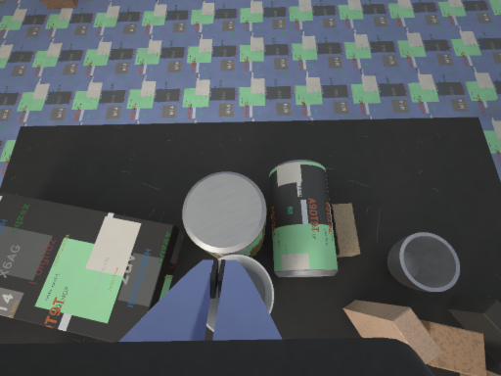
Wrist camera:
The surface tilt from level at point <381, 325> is 90 degrees.
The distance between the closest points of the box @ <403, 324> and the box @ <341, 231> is 5 cm.
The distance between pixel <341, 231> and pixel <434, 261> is 10 cm.
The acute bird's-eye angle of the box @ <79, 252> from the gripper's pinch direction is 12 degrees.
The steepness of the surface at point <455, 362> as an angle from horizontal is 0 degrees.
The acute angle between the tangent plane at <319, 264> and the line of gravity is 74 degrees.
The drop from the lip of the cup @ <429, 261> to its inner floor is 5 cm.
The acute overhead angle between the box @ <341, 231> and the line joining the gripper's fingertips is 88 degrees.
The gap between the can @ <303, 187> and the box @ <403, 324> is 4 cm.
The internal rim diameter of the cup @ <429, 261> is 5 cm.
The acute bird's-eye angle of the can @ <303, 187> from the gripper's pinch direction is 89 degrees.
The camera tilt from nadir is 20 degrees.
